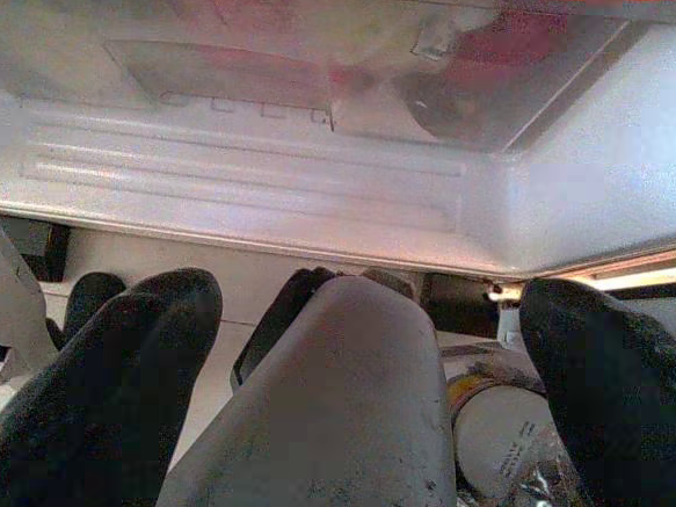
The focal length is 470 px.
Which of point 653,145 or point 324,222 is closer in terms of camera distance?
point 653,145

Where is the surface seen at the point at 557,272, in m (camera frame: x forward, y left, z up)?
(0.376, -0.177, -0.015)

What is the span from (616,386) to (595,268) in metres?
0.276

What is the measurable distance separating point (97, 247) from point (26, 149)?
0.397ft

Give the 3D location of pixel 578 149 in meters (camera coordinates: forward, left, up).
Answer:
(0.341, -0.176, 0.077)

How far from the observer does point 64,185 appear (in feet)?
1.581

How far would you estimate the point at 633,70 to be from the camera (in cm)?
26.9

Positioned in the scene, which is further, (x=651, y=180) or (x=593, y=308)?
(x=651, y=180)

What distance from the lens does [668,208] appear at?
244mm

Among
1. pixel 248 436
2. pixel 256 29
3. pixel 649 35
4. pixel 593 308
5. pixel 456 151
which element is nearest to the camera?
pixel 593 308

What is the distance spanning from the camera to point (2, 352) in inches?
12.08

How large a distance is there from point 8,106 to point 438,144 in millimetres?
425

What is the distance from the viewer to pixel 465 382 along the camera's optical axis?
1.056ft

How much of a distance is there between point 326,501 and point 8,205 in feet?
1.738

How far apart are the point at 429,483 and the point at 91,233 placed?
52.4 centimetres

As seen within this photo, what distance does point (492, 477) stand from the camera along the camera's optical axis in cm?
26.2

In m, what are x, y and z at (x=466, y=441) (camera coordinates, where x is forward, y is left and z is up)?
(0.280, -0.077, -0.113)

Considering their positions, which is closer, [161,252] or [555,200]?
[555,200]

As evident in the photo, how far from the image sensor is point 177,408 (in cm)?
8.2

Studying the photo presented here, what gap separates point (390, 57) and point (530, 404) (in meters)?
0.267

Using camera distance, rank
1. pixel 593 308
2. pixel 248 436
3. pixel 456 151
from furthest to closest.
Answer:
1. pixel 456 151
2. pixel 248 436
3. pixel 593 308

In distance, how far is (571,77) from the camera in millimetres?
343

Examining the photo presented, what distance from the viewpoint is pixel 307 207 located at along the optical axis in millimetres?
465
